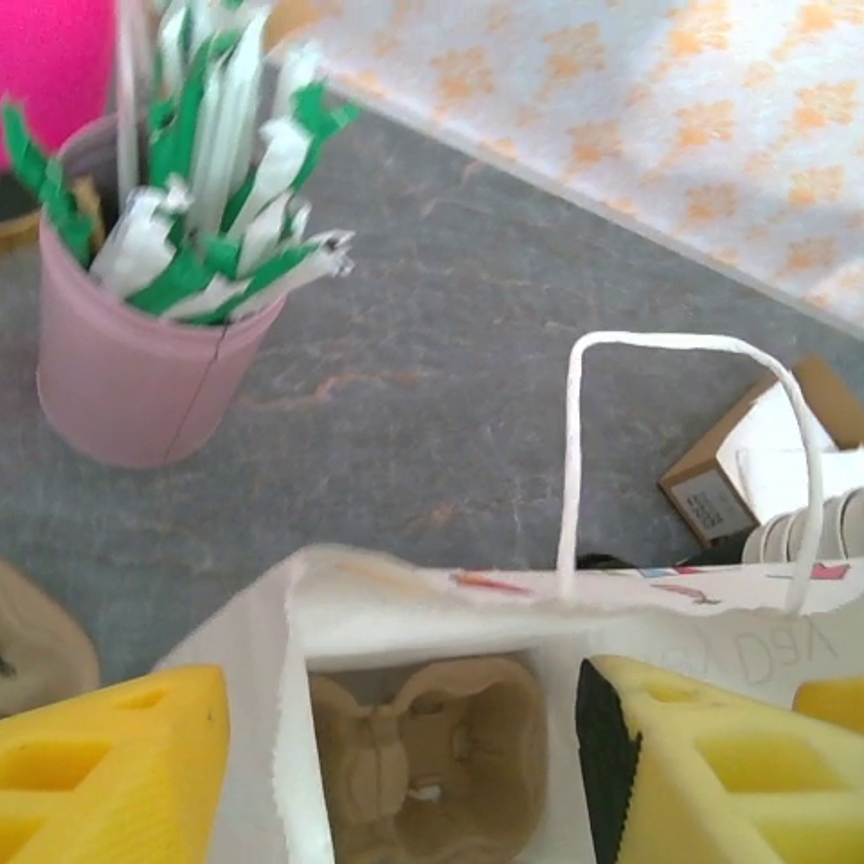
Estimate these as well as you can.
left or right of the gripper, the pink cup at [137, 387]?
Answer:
left
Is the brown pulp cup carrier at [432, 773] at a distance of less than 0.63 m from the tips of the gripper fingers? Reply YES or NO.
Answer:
YES.
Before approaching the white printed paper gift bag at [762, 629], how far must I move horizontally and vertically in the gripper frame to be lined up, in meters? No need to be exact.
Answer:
right 0.13 and down 0.11
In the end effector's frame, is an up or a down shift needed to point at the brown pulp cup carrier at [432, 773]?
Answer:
down
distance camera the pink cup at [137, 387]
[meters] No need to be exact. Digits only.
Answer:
0.31
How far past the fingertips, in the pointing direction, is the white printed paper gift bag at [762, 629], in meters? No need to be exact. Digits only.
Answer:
0.14
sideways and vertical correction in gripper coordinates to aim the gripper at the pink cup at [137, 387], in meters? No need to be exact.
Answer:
left 0.12 and down 0.05
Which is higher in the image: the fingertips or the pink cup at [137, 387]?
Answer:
The pink cup at [137, 387].
